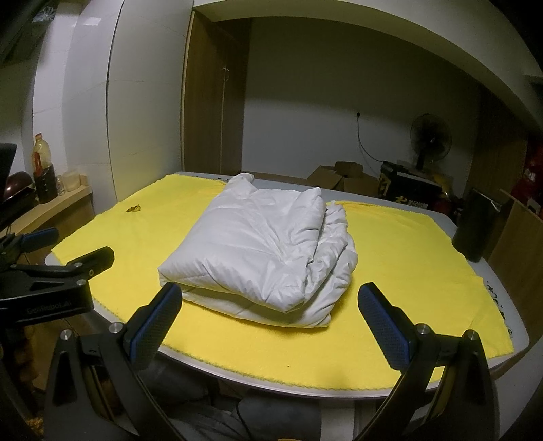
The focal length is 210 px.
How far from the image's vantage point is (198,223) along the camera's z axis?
0.368m

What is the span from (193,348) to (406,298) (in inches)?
15.72

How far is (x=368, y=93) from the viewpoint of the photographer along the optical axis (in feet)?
4.981

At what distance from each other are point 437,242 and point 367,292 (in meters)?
0.668

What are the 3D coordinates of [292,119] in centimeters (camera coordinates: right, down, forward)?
(22.5, -100.7, 182.8)

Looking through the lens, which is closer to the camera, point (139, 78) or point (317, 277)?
point (317, 277)

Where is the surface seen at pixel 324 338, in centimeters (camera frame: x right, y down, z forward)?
(8.4, 17.3, 27.2)

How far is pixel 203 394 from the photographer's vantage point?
0.326 meters

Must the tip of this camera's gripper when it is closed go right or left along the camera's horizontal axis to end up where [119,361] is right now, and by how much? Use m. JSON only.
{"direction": "left", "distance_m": 0.056}

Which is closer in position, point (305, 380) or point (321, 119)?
point (305, 380)

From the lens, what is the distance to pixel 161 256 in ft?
1.329

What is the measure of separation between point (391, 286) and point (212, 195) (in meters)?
0.614

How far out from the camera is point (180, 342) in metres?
0.245

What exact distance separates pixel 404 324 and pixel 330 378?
216mm

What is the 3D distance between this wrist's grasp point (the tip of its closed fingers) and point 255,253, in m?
0.146

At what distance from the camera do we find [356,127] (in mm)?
1710

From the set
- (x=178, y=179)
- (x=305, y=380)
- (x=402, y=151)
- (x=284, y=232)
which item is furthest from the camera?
(x=402, y=151)

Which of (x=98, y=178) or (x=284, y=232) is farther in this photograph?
(x=98, y=178)

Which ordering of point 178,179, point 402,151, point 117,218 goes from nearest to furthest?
point 117,218 → point 178,179 → point 402,151

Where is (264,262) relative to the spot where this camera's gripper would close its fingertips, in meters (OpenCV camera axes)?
(-0.007, 0.012, 0.131)

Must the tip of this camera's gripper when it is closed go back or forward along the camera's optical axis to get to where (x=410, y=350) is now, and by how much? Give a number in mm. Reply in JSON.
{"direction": "back", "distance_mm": 72}

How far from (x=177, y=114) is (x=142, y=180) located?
1.331ft

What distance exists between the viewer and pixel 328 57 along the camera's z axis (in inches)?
56.59

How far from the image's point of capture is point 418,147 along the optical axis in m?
1.501

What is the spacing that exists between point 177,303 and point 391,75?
89.52 inches

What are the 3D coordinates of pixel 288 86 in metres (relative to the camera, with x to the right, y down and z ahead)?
(0.187, -1.302, 1.670)

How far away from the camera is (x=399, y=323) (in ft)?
0.238
